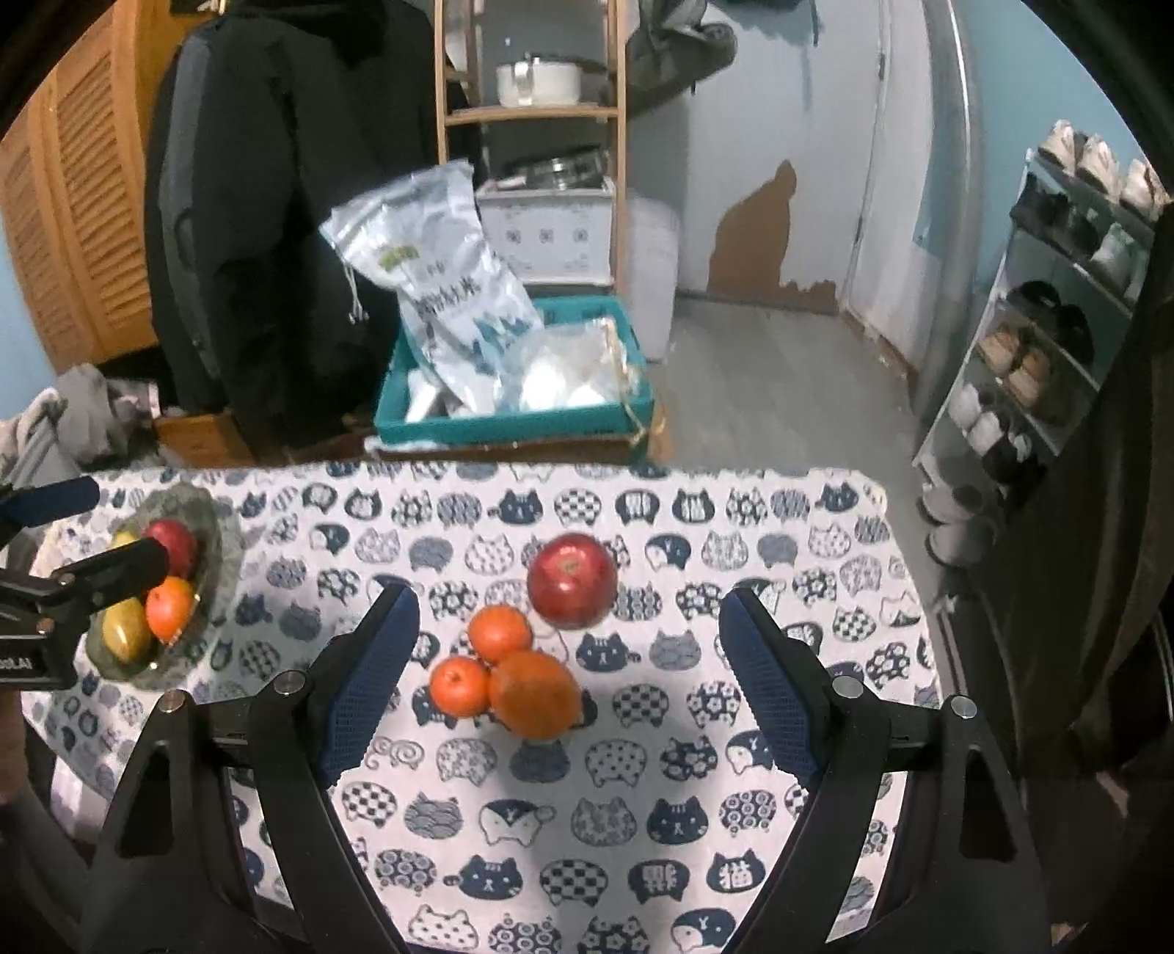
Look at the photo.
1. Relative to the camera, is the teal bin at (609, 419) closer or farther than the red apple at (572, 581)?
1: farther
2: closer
1
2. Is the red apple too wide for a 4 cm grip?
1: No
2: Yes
2
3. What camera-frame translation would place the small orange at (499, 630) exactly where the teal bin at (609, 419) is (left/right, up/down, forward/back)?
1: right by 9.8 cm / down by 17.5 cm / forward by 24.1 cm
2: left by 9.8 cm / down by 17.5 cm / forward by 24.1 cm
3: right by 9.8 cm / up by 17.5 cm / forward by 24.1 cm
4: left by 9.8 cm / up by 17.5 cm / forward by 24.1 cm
3
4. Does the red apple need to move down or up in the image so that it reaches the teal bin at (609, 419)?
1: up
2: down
1
